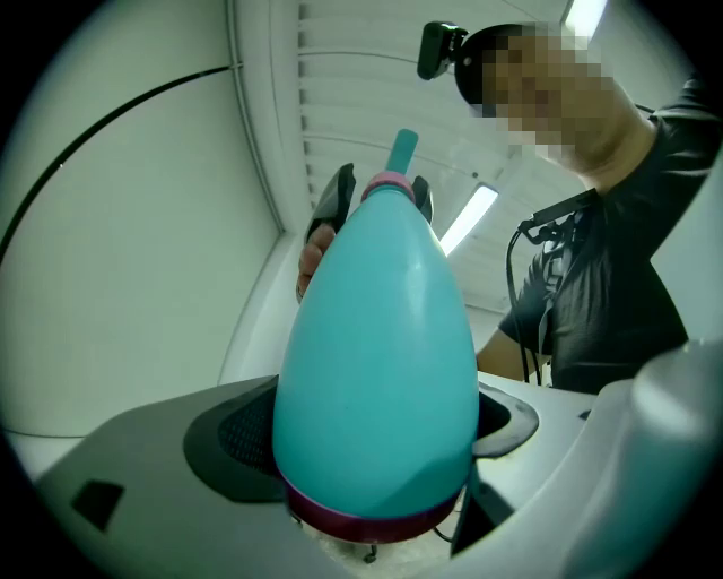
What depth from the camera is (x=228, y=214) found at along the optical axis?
1.077 metres

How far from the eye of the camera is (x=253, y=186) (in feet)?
4.089

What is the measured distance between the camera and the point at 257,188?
130.0cm

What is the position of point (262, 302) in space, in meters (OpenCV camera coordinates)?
(-1.132, 0.132, 1.673)

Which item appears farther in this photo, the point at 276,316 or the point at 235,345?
the point at 276,316

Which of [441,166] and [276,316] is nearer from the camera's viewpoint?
[441,166]

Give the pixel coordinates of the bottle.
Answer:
(379, 340)

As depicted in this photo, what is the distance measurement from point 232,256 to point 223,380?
3.931 ft

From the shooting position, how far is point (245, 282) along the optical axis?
152.7 centimetres

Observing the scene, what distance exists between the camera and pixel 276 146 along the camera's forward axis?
3.545ft

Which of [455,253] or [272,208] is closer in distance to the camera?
[272,208]

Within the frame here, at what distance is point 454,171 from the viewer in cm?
130.8

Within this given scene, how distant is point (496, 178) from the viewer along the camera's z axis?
3.989ft

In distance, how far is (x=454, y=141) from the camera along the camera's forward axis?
107.5 centimetres

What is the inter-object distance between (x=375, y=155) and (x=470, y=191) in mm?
998

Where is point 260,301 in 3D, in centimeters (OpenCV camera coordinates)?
(-115.9, 12.0, 167.1)

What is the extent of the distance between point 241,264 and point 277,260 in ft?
1.709

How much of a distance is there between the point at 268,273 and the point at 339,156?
146.2 cm
